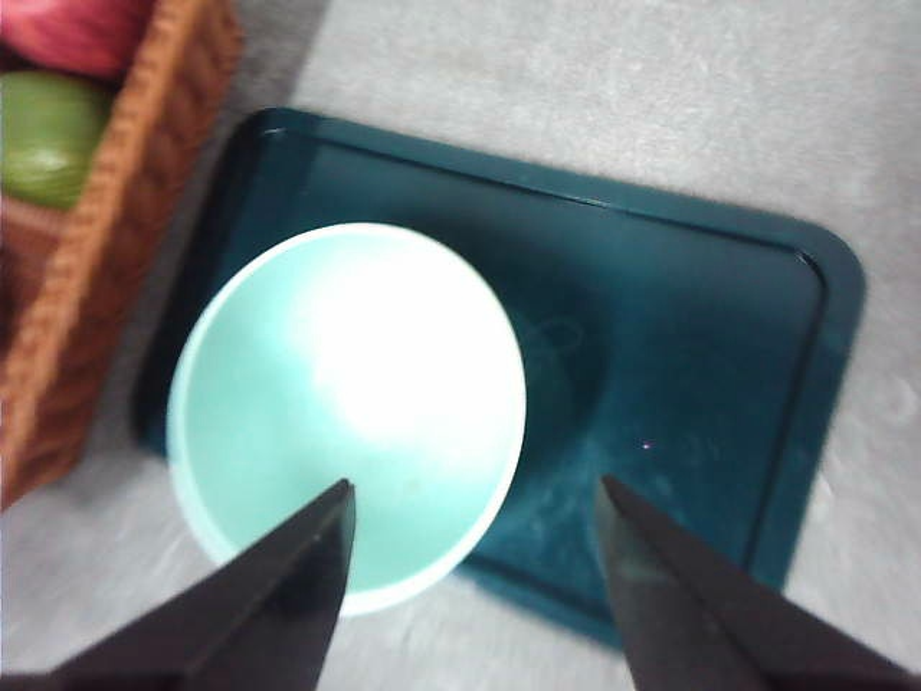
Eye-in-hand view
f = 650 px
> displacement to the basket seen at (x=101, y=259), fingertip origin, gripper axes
left by 0.142 metres, up by 0.012 metres, forward by 0.139 metres
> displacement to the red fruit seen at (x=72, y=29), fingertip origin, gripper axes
left by 0.158 metres, up by 0.095 metres, forward by 0.179 metres
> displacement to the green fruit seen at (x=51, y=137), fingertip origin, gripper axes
left by 0.167 metres, up by 0.055 metres, forward by 0.166 metres
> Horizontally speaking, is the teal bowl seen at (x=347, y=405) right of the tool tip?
no
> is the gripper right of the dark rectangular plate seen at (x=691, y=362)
no
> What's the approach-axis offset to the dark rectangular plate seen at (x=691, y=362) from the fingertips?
0.113 metres
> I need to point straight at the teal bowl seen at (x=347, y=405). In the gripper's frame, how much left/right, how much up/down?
left by 0.051 metres, down by 0.046 metres
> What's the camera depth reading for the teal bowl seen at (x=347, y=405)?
0.263 metres
